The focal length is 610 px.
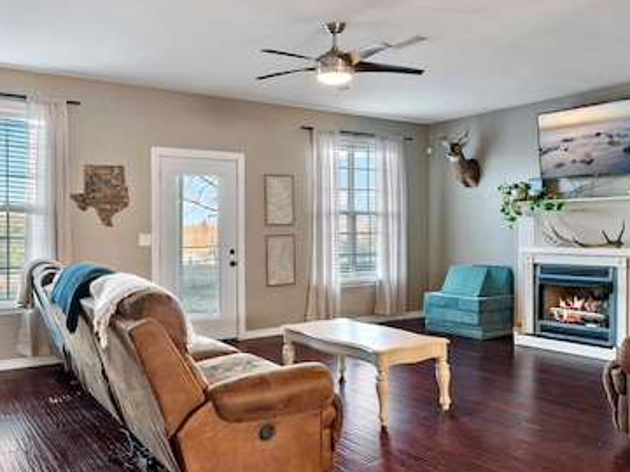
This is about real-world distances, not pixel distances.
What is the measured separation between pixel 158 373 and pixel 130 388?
1.56 feet

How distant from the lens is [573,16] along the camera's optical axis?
4274 millimetres

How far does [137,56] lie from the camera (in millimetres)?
5123

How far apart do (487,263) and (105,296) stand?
19.0 ft

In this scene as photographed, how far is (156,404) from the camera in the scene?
2.57 metres

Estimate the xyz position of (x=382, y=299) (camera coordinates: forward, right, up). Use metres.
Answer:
(7.92, 0.86, -0.82)

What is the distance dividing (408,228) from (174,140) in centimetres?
346

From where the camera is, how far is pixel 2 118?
5.39 meters

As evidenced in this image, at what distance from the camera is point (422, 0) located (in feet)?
12.9

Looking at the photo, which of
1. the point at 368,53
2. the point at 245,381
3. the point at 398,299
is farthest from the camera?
the point at 398,299

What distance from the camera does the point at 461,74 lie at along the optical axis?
582 cm

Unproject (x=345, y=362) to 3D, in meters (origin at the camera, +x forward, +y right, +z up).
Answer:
(5.31, 0.26, -1.09)

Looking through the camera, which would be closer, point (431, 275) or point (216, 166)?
point (216, 166)

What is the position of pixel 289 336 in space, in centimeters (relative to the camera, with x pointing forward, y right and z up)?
(480, -20, -78)

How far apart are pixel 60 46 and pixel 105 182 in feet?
4.94

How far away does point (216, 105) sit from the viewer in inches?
264

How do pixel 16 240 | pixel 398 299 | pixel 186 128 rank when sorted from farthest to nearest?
pixel 398 299 → pixel 186 128 → pixel 16 240

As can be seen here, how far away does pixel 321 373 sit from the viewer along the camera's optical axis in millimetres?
2845

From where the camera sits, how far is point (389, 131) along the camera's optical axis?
811cm

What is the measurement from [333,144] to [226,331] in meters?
2.59

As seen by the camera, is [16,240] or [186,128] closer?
[16,240]

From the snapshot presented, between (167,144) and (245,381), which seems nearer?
(245,381)

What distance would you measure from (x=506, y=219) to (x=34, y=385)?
5443mm
